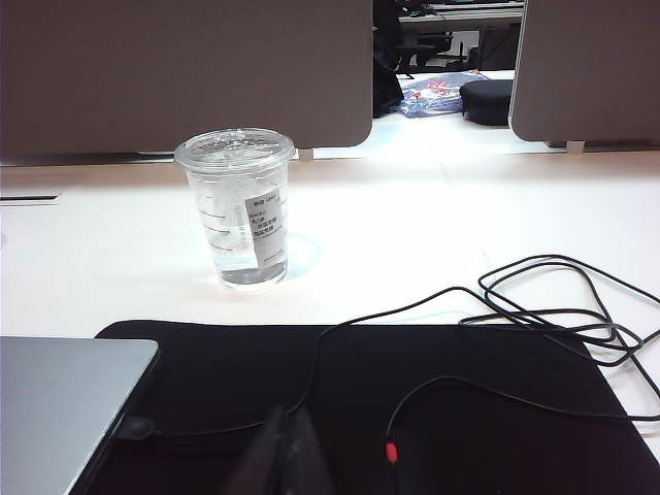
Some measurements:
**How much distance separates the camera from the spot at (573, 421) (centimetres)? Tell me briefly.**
26.8 cm, roughly.

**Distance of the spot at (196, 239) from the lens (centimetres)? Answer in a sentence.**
It's 50.2 cm away.

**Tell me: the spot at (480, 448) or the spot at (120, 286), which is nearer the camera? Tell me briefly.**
Should be the spot at (480, 448).

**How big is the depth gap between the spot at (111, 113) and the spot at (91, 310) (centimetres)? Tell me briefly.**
Roughly 28.1 cm.

